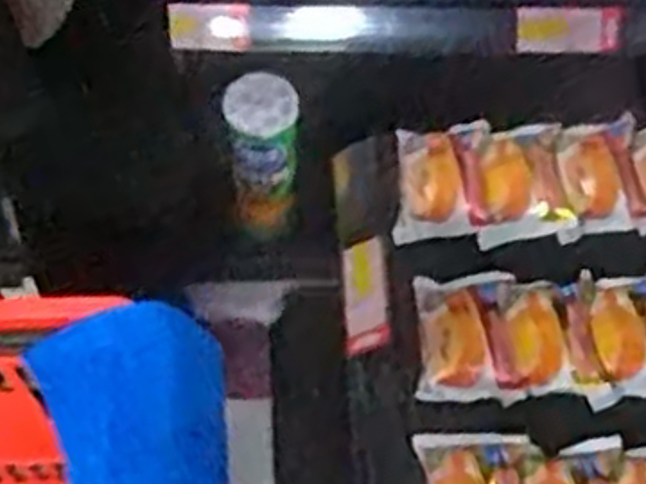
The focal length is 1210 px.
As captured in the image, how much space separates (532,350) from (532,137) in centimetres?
18.2

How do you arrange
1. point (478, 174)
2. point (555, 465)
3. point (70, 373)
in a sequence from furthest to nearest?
point (478, 174) → point (555, 465) → point (70, 373)

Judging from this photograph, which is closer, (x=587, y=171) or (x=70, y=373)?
(x=70, y=373)

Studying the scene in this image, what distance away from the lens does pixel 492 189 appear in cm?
90.7

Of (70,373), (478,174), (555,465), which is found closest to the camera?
(70,373)

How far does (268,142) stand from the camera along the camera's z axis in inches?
43.93

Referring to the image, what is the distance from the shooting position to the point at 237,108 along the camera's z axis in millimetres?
1102

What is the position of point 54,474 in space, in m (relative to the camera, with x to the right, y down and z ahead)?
(-0.160, 0.139, 0.736)

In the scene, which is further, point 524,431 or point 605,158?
point 605,158

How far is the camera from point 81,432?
53.0 cm

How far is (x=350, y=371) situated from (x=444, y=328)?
78 millimetres

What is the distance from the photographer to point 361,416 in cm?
87.4

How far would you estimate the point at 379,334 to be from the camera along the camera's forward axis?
2.902 feet

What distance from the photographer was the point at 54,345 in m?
0.534

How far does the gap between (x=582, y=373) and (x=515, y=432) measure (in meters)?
0.063

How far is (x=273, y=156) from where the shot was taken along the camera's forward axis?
1126mm

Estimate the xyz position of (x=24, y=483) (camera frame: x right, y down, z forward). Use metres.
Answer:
(-0.178, 0.145, 0.738)

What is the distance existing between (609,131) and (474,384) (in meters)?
0.243

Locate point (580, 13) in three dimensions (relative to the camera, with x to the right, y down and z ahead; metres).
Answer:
(0.222, -0.198, 1.032)

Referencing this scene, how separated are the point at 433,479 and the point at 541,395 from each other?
0.098 m

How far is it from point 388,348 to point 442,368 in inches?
2.08

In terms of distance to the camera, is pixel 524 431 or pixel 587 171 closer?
pixel 524 431

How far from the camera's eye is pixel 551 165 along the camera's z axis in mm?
920
